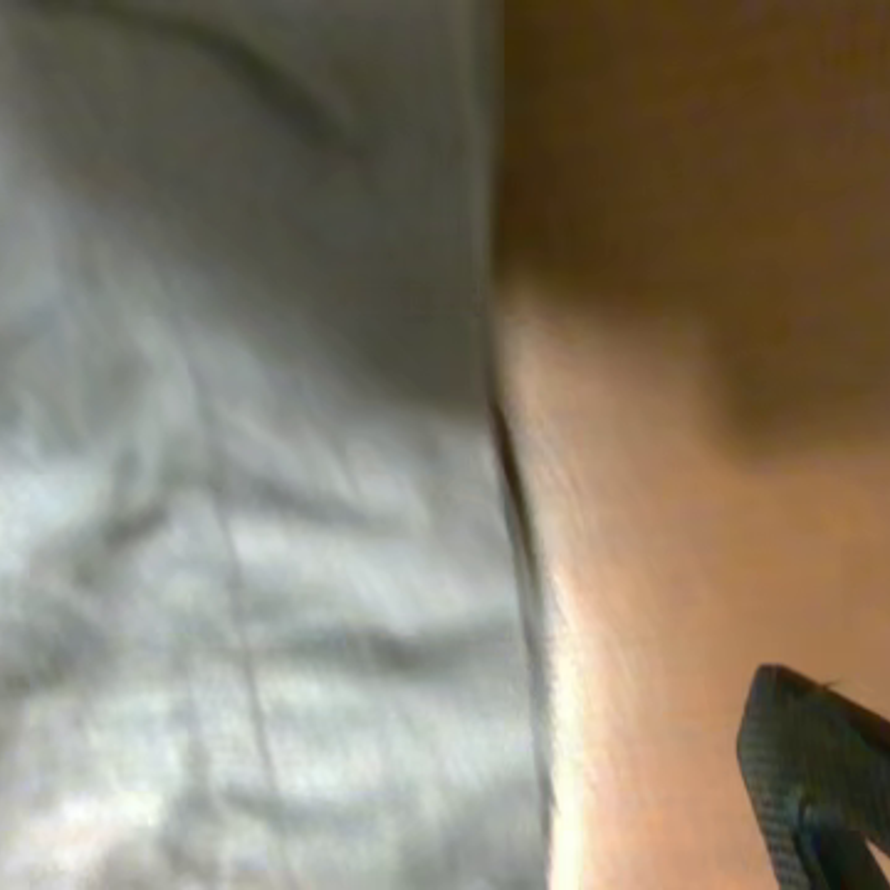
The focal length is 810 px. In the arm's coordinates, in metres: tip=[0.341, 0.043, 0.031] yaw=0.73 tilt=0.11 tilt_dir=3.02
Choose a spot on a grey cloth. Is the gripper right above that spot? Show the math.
Grey cloth: at (25, 421)
Where the gripper would land: (357, 568)
Offset right in the picture ≈ -0.054 m
Offset up in the picture ≈ 0.023 m
Picture right, in the arm's axes = (cos(yaw), sin(yaw)) = (cos(0.73), sin(0.73)) = (0.745, 0.667)
Picture up, in the arm's axes = (-sin(yaw), cos(yaw)) = (-0.667, 0.745)
Move = offset right × picture right + offset up × picture up = -0.054 × (0.745, 0.667) + 0.023 × (-0.667, 0.745) = (-0.056, -0.019) m
New position = tip + move = (0.341, 0.043) + (-0.056, -0.019) = (0.285, 0.024) m
Length of the move = √((-0.056)² + (-0.019)²) = 0.059 m
Lined up (within 0.02 m)? 0.059 ≥ 0.02, so no
